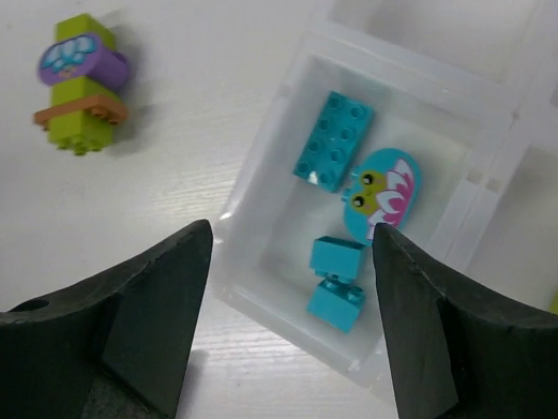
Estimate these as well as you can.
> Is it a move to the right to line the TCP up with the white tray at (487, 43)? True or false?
true
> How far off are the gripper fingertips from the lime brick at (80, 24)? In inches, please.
The gap is 11.3 in.
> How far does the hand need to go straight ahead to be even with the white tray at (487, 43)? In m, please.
Approximately 0.169 m.
